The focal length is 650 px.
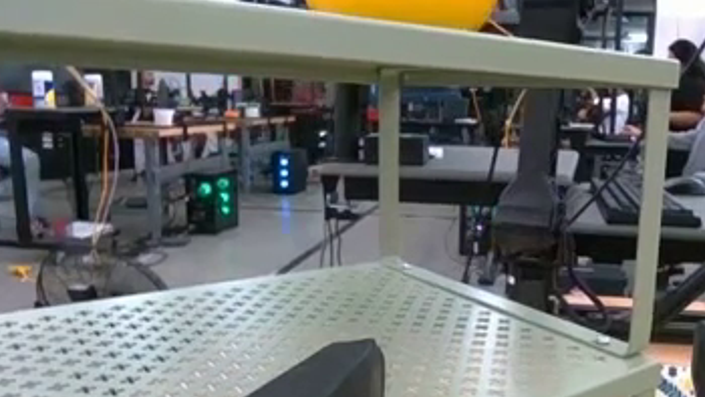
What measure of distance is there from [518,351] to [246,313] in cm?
14.3

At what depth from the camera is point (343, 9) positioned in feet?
1.104

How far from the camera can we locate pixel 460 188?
45.09 inches

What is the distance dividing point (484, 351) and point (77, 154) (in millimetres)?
4015

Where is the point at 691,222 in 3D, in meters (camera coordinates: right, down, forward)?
(0.542, 0.037, 0.968)

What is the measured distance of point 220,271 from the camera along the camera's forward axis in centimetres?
334.0

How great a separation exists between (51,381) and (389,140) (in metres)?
0.246

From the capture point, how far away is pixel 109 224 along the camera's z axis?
12.342ft

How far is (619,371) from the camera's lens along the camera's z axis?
270 millimetres

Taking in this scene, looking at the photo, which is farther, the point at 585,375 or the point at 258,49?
the point at 585,375

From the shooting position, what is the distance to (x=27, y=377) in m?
0.277

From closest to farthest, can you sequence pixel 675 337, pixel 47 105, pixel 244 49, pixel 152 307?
1. pixel 244 49
2. pixel 152 307
3. pixel 675 337
4. pixel 47 105

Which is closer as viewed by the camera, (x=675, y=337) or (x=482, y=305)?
(x=482, y=305)

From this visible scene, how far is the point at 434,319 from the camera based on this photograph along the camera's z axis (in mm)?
338

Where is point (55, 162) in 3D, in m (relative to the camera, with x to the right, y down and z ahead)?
(-1.680, -0.201, 4.147)

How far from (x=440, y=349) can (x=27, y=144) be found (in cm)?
419.7

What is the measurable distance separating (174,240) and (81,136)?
77.0cm

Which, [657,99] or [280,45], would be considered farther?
[657,99]

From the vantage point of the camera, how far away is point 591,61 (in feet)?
0.817

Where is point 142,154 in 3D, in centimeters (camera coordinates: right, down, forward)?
(-119.6, -25.2, 410.9)

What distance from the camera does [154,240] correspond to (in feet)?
12.474

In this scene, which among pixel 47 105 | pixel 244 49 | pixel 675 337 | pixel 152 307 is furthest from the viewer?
pixel 47 105

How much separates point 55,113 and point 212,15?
4042 millimetres
